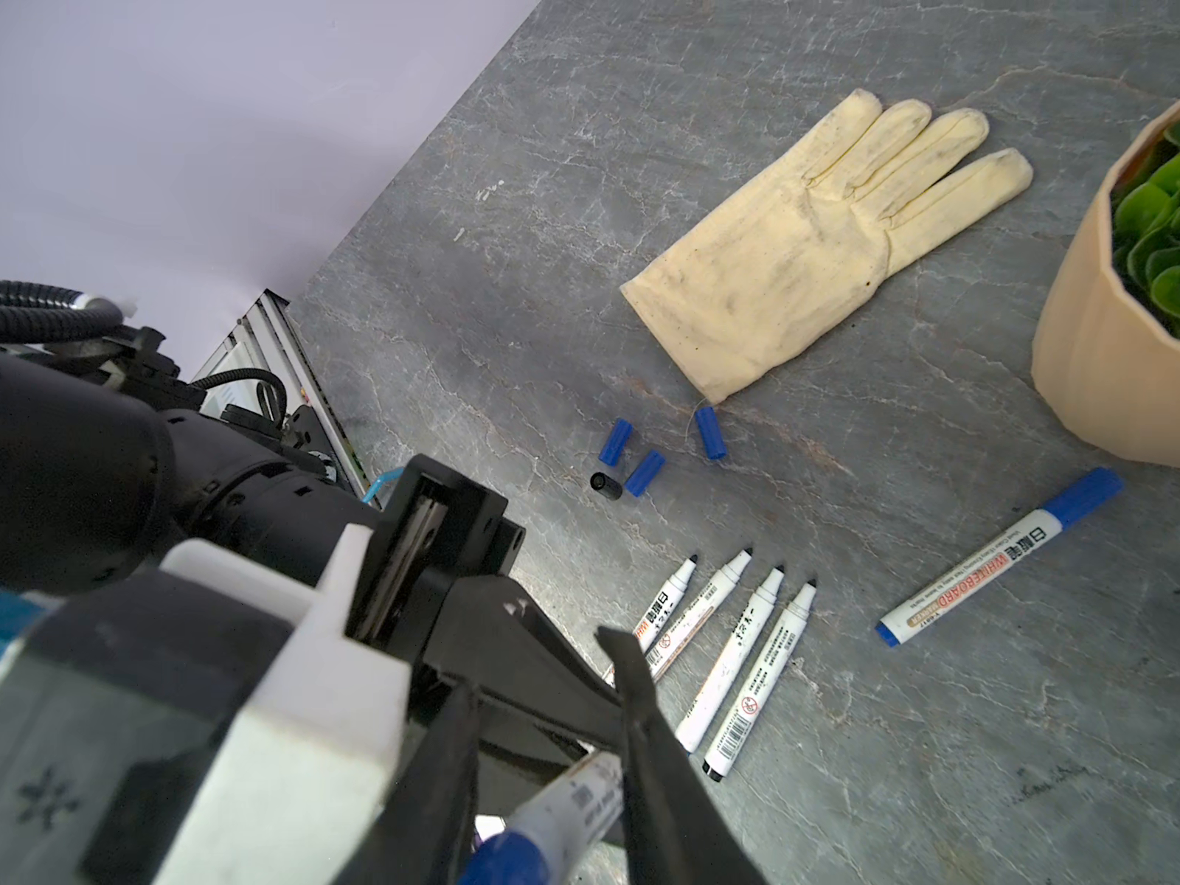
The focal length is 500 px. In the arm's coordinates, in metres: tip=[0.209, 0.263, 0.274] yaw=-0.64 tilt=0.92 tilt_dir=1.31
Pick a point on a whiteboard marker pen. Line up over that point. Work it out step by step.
Whiteboard marker pen: pixel (577, 805)
Going straight down, the gripper lands at: (541, 709)
Gap right in the image ≈ 0.006 m
Gap up in the image ≈ -0.014 m
Image right, in the arm's axes = (cos(yaw), sin(yaw)) = (cos(-0.64), sin(-0.64)) = (0.802, -0.597)
Image up, in the arm's axes = (-sin(yaw), cos(yaw)) = (0.597, 0.802)
Move = gap right · image right + gap up · image up = 0.006 · (0.802, -0.597) + (-0.014) · (0.597, 0.802) = (-0.004, -0.015) m
Target = tip + move = (0.209, 0.263) + (-0.004, -0.015) = (0.205, 0.248) m
Distance to move = √((-0.004)² + (-0.015)²) = 0.016 m
Already lined up (within 0.02 m)? 0.016 < 0.02, so yes
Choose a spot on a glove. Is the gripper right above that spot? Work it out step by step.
Glove: pixel (787, 267)
Going straight down, the gripper lands at: (541, 709)
Gap right in the image ≈ 0.077 m
Gap up in the image ≈ 0.242 m
Image right, in the arm's axes = (cos(yaw), sin(yaw)) = (cos(-0.64), sin(-0.64)) = (0.802, -0.597)
Image up, in the arm's axes = (-sin(yaw), cos(yaw)) = (0.597, 0.802)
Move = gap right · image right + gap up · image up = 0.077 · (0.802, -0.597) + 0.242 · (0.597, 0.802) = (0.206, 0.148) m
Target = tip + move = (0.209, 0.263) + (0.206, 0.148) = (0.415, 0.411) m
Distance to move = √(0.206² + 0.148²) = 0.254 m
Lined up (within 0.02 m)? 0.254 ≥ 0.02, so no
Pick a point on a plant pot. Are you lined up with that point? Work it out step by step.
Plant pot: pixel (1133, 366)
Going straight down, the gripper lands at: (541, 709)
Gap right in the image ≈ 0.181 m
Gap up in the image ≈ 0.102 m
Image right, in the arm's axes = (cos(yaw), sin(yaw)) = (cos(-0.64), sin(-0.64)) = (0.802, -0.597)
Image up, in the arm's axes = (-sin(yaw), cos(yaw)) = (0.597, 0.802)
Move = gap right · image right + gap up · image up = 0.181 · (0.802, -0.597) + 0.102 · (0.597, 0.802) = (0.206, -0.026) m
Target = tip + move = (0.209, 0.263) + (0.206, -0.026) = (0.415, 0.237) m
Distance to move = √(0.206² + (-0.026)²) = 0.208 m
Lined up (within 0.02 m)? 0.208 ≥ 0.02, so no
